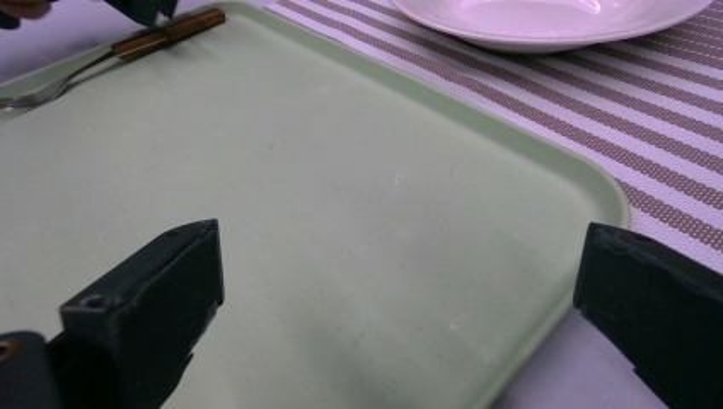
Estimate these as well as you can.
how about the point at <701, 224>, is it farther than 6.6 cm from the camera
yes
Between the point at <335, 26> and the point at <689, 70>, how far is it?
about 24.8 cm
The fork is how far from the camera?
about 30.8 cm
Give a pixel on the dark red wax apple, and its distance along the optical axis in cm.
I can't find the dark red wax apple in this picture.
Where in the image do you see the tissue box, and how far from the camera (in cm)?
I can't see the tissue box here.
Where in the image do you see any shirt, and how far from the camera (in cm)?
No shirt in view, so I can't say.
